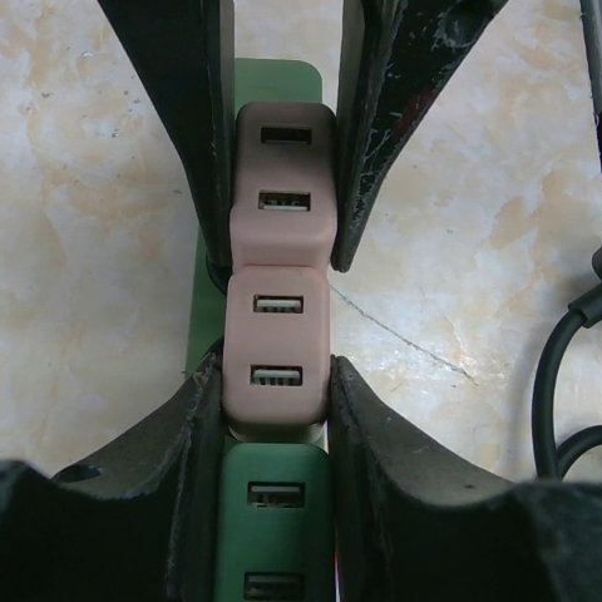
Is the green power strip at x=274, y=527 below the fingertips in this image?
Yes.
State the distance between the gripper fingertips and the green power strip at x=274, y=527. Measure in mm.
47 mm.
